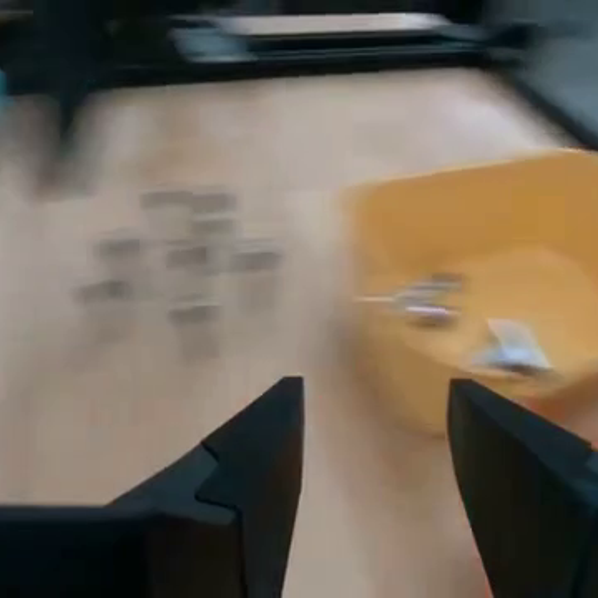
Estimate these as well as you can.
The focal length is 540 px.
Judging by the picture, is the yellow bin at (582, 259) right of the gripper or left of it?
right
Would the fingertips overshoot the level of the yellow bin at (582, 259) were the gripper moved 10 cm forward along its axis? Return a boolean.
false
